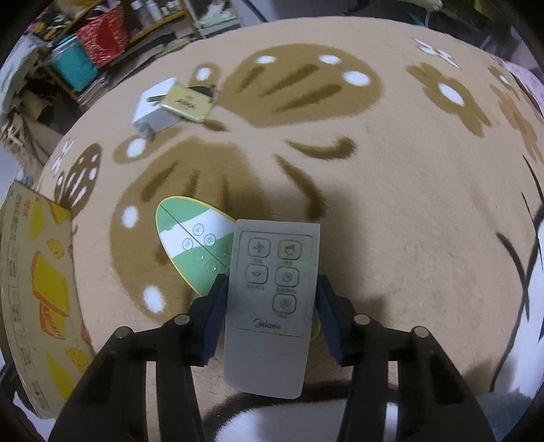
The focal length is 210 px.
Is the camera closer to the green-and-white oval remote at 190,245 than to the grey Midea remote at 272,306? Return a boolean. False
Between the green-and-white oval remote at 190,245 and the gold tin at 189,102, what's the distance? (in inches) The gold tin at 189,102 lies at a distance from the green-and-white oval remote at 190,245 of about 5.5 inches.
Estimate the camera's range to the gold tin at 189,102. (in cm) The gold tin at 189,102 is at a depth of 16.5 centimeters.
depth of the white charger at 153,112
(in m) In camera coordinates, the white charger at 153,112 has a depth of 0.163 meters.
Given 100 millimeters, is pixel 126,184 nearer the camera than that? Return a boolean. False
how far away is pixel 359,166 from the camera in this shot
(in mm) The camera is separated from pixel 359,166 by 136 millimeters.
